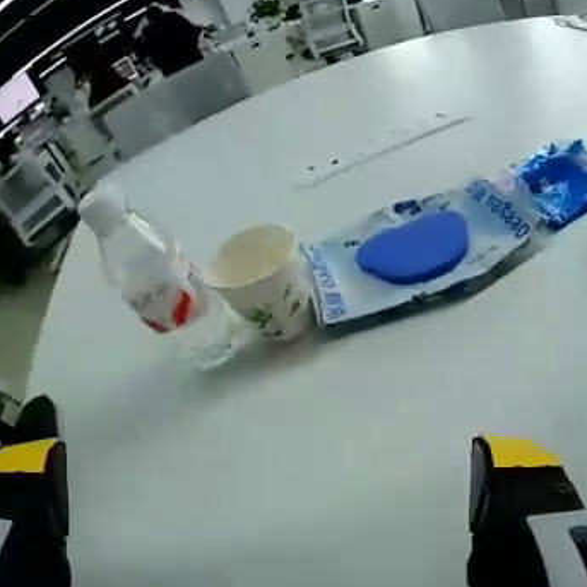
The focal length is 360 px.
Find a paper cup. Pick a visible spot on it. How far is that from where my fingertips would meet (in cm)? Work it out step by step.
Where the fingertips would meet: at (261, 424), depth ≈ 12.4 cm
Paper cup: at (262, 283), depth ≈ 25.0 cm
Ahead = object depth - fingertip depth = 25.0 - 12.4 = 12.6 cm
Right of the fingertips ≈ -0.2 cm
Down from the fingertips ≈ -5.2 cm
Total distance = sqrt(ahead^2 + right^2 + down^2) = sqrt(12.6^2 + (-0.2)^2 + (-5.2)^2) = 13.6 cm
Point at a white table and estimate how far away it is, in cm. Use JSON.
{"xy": [276, 512], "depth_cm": 20.4}
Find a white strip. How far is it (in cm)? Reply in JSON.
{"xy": [382, 151], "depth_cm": 45.7}
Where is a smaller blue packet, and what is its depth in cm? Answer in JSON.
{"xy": [557, 178], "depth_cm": 28.0}
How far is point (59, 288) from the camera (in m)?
0.558
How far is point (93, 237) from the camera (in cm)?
64.0
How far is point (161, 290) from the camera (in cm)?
24.4
